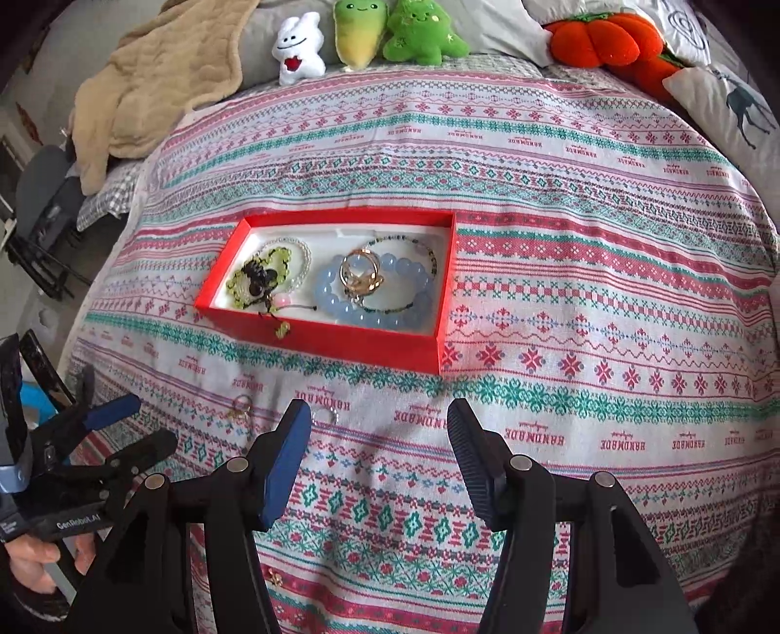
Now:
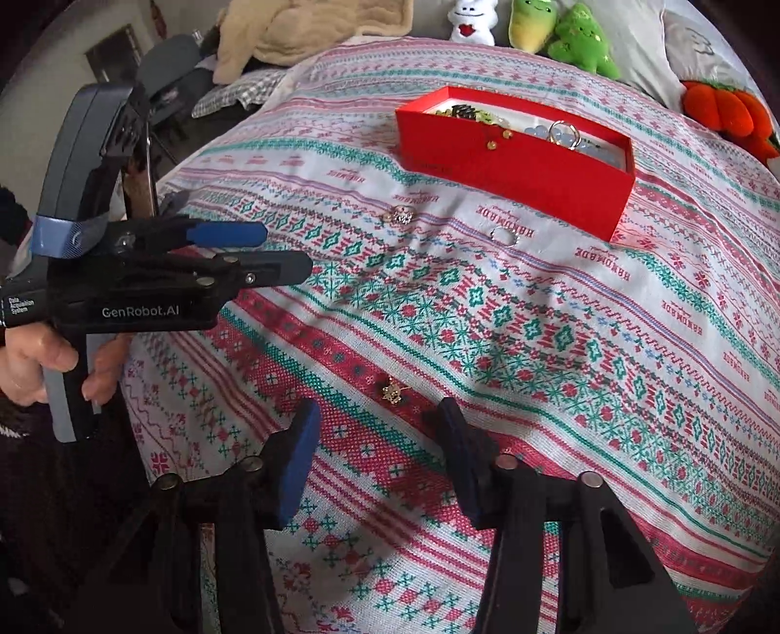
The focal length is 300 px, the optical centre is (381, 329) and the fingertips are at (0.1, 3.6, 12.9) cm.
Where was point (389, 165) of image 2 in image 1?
[218, 345]
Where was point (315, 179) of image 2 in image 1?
[172, 373]
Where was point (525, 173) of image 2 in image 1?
[324, 345]
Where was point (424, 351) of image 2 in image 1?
[285, 551]
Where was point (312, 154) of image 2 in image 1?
[160, 342]
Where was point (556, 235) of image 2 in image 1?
[373, 401]
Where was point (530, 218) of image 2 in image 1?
[344, 390]
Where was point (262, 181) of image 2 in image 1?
[137, 378]
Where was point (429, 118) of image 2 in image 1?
[220, 313]
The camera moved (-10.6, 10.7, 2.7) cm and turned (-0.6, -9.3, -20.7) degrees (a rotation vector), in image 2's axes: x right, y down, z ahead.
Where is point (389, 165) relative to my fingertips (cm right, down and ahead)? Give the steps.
Same point in image 1: (218, 345)
Lens distortion: too large to triangulate
Depth by eye ≈ 22.9 cm
Right of the camera ≈ 0.6 cm
Down from the camera ≈ -14.0 cm
From the fingertips = (right, down, depth) - fingertips = (0.6, -14.0, 22.9) - (0.1, 3.6, 12.9) = (0.5, -17.6, 10.0) cm
Is that point where the fingertips would close? no
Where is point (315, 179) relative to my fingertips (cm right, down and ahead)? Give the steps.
Same point in image 1: (172, 373)
Lens distortion: too large to triangulate
Depth by eye ≈ 23.9 cm
Right of the camera ≈ -5.9 cm
Down from the camera ≈ -13.3 cm
From the fingertips = (right, down, depth) - fingertips = (-5.9, -13.3, 23.9) - (0.1, 3.6, 12.9) = (-6.0, -16.9, 11.0) cm
Is that point where the fingertips would close? no
